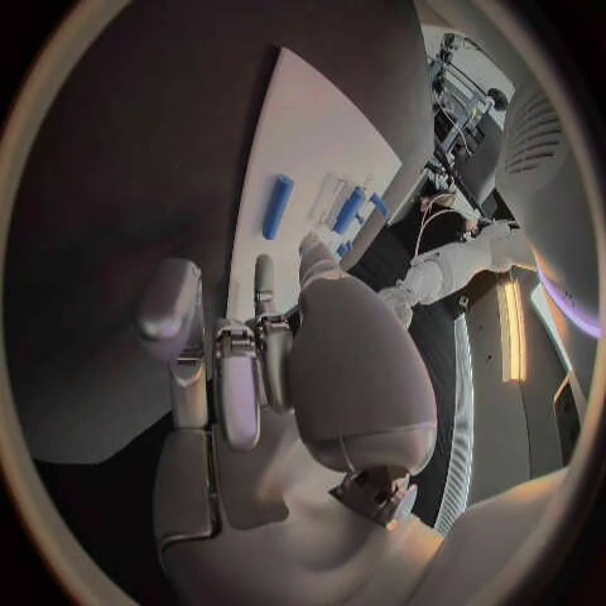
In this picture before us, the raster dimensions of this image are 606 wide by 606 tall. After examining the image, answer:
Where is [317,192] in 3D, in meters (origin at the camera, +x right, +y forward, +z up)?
(0.022, 0.183, 0.103)

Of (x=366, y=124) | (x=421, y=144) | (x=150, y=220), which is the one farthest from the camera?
(x=421, y=144)

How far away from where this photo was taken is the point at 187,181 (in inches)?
3.25

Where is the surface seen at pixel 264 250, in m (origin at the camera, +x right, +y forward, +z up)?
(-0.039, 0.189, 0.047)

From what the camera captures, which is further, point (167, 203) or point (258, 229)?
point (258, 229)

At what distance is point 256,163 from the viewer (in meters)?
0.106

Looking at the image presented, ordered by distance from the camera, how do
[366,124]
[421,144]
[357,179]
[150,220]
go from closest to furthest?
[150,220]
[366,124]
[357,179]
[421,144]

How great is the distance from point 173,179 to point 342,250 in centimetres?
35.0

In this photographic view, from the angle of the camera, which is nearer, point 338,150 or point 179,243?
point 179,243

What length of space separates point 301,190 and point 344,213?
0.085 metres

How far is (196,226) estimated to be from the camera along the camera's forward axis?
0.109 m

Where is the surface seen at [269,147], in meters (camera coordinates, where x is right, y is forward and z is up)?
(-0.021, 0.103, 0.090)

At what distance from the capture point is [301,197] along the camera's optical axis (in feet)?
0.558

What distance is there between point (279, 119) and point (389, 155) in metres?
0.254

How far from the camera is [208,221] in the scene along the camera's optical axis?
11.5 centimetres

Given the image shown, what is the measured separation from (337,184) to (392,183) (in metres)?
0.301

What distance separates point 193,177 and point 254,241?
0.282ft

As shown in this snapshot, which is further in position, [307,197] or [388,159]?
[388,159]

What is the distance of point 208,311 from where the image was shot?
0.189 m

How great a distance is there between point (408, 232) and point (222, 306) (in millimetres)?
3109

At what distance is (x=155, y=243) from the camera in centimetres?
9.0

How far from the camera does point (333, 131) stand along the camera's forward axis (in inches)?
5.09

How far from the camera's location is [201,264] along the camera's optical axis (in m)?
0.137
